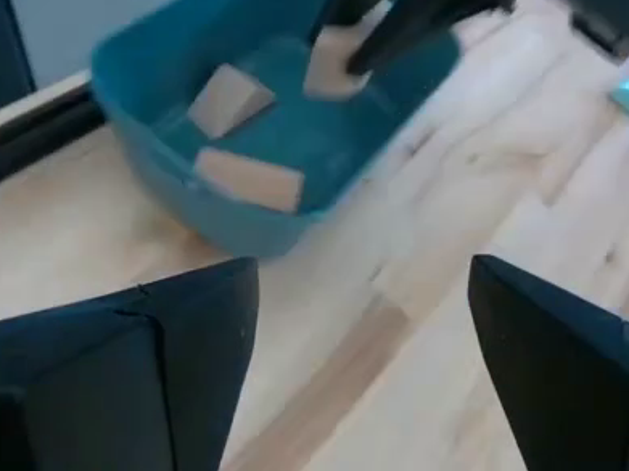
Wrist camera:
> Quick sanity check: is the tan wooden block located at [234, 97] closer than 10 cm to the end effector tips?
No.
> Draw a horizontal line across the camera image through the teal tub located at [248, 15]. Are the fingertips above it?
No.
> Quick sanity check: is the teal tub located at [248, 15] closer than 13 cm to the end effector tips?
No.
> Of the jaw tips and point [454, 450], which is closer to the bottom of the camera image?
Point [454, 450].
